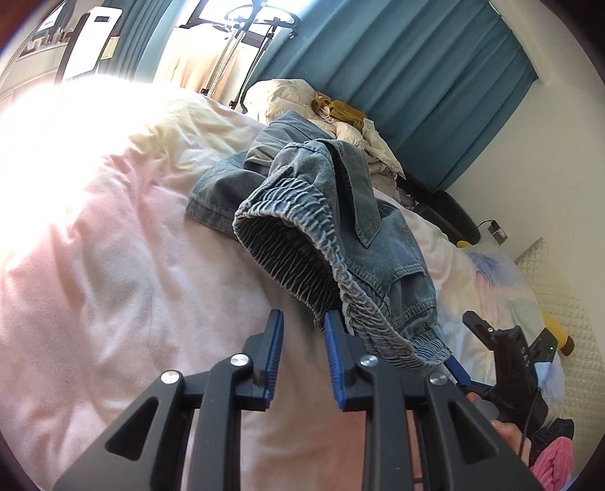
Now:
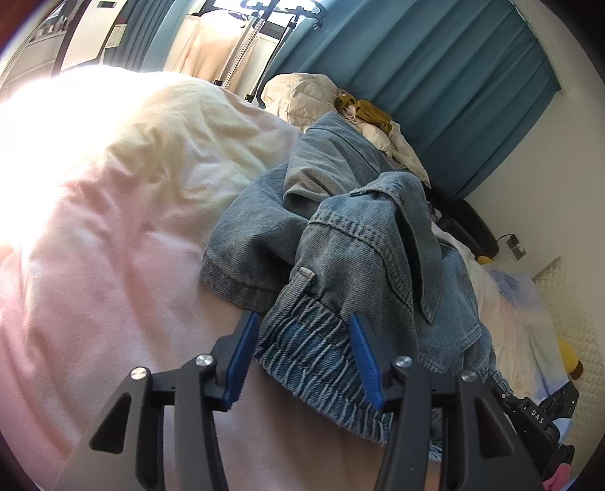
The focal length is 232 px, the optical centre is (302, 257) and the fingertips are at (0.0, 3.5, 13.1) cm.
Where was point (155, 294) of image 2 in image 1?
[157, 216]
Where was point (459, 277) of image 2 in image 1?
[398, 228]
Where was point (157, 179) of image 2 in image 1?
[160, 157]
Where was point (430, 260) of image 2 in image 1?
[363, 203]
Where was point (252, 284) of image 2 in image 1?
[217, 211]
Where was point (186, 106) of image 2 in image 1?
[179, 110]
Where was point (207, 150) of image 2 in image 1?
[194, 141]
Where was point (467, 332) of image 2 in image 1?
[403, 266]
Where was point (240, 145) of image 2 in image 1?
[218, 138]
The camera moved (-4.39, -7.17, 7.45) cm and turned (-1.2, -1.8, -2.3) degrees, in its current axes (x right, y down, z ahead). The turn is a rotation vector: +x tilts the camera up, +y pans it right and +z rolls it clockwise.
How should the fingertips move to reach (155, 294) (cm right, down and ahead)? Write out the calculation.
In image 1: (157, 216)
Lens distortion: too large to triangulate
Depth ≈ 11.9 cm
Right of the camera ≈ -8.9 cm
Down from the camera ≈ 2.2 cm
From the fingertips = (right, down, depth) - fingertips = (-8.9, 2.2, 11.9) - (0.0, 3.5, 13.1) = (-8.9, -1.3, -1.2) cm
Would the fingertips close on that exact spot? no
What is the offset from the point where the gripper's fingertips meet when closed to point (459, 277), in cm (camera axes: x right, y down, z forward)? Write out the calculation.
In image 1: (398, 228)
Lens distortion: too large to triangulate
Depth ≈ 23.1 cm
Right of the camera ≈ 19.0 cm
Down from the camera ≈ 2.3 cm
From the fingertips = (right, down, depth) - fingertips = (19.0, 2.3, 23.1) - (0.0, 3.5, 13.1) = (19.0, -1.2, 10.0) cm
Would the fingertips close on that exact spot? no
